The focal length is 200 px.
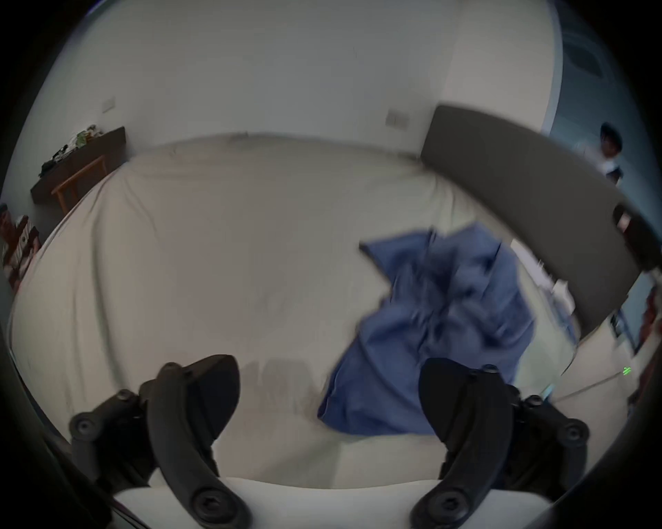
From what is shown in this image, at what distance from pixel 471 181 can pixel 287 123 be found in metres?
1.14

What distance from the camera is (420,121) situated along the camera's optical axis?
3.475 ft

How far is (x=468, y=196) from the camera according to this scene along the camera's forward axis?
717 millimetres

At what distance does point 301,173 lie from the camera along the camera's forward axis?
50.3 cm

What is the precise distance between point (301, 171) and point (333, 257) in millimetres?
344

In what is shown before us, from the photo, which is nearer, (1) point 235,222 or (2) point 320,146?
(1) point 235,222

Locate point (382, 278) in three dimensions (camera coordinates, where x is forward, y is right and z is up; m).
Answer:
(0.291, 0.078, -0.020)

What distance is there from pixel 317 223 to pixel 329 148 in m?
0.58

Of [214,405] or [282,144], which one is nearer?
[214,405]

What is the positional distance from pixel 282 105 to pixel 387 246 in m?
1.18

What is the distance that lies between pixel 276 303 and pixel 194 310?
106mm

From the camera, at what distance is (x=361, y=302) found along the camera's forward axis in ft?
0.84

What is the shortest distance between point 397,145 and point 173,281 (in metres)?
1.47

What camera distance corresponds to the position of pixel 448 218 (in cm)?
49.1

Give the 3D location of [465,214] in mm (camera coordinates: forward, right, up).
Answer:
(546, 449, 172)

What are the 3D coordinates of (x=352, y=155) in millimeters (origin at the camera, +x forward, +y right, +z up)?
(716, 86, 447)

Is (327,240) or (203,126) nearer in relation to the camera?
(327,240)

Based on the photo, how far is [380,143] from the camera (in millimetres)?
1081

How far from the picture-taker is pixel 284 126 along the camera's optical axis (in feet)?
3.35

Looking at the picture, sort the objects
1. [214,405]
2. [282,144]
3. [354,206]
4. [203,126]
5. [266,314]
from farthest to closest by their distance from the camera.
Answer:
1. [203,126]
2. [282,144]
3. [354,206]
4. [266,314]
5. [214,405]

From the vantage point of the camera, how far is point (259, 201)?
375 mm

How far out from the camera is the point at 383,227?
38.4cm

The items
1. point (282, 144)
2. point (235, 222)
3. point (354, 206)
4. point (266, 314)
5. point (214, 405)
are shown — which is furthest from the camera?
point (282, 144)
